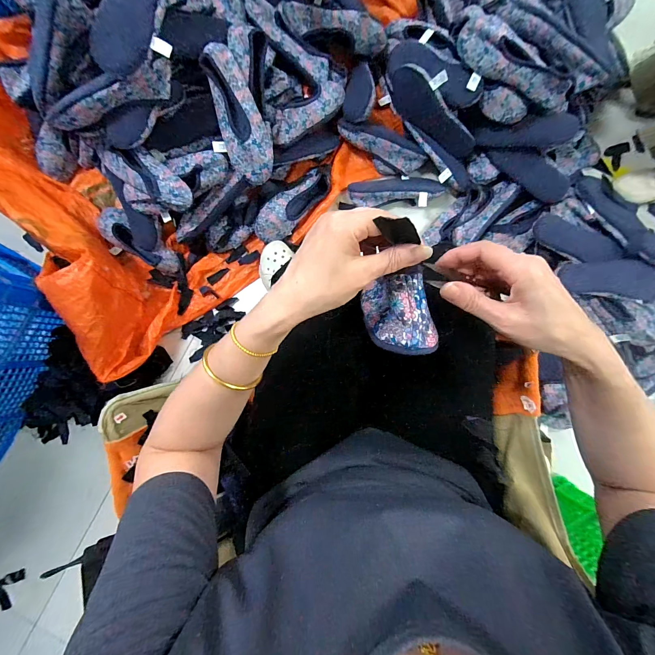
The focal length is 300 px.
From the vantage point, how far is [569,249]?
75.3 cm

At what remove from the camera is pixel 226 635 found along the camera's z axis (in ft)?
0.579

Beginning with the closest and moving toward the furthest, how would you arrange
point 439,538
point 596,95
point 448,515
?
point 439,538 → point 448,515 → point 596,95

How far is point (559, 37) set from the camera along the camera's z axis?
0.672 metres

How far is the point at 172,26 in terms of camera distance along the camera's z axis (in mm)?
641

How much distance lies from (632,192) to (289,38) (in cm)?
107.6

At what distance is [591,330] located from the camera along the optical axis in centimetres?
24.9

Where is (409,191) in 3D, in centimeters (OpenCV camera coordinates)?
(22.3, -36.9, 82.2)

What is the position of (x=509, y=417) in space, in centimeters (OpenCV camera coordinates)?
(28.5, 14.1, 47.5)

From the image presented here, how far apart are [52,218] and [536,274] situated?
983 mm

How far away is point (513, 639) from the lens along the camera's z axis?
176mm

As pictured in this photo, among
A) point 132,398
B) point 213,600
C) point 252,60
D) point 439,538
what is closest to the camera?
point 213,600

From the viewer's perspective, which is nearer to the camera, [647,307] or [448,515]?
[448,515]

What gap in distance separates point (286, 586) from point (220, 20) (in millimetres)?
1047

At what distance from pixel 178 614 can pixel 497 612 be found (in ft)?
0.648

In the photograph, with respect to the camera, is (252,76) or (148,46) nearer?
(148,46)

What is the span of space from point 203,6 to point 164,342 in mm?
779

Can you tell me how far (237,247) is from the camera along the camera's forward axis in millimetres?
834

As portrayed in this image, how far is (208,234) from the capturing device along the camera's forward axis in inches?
31.84

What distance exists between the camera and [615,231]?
2.381 feet

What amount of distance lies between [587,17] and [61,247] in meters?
1.366

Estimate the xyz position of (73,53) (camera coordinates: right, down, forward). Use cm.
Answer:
(-49.5, -53.3, 59.0)
